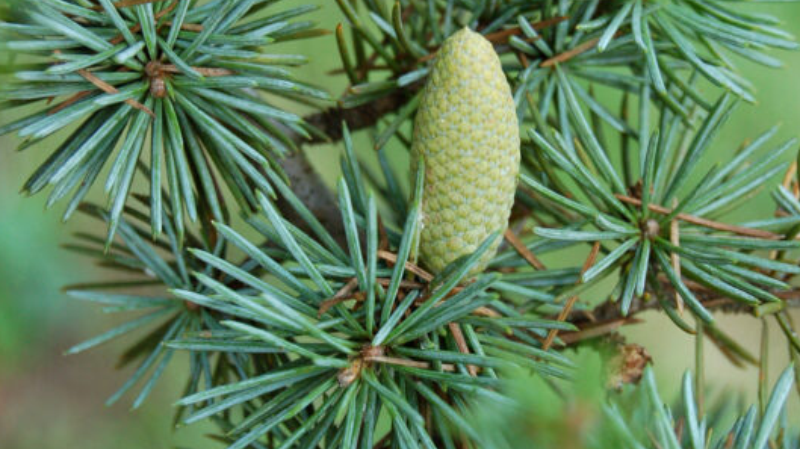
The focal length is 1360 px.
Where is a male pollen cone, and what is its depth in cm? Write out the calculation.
Pixel: (466, 151)
Edges: (469, 30), (472, 269)
Apparent size = sqrt((472 - 469)**2 + (269 - 30)**2) = 239 px
Physical size ~ 3.5 cm
Distance from the camera = focal length * physical size / apparent size = 1360 * 3.5 / 239 = 19.9 cm
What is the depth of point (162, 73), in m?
0.202
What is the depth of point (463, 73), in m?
0.197
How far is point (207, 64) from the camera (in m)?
0.205
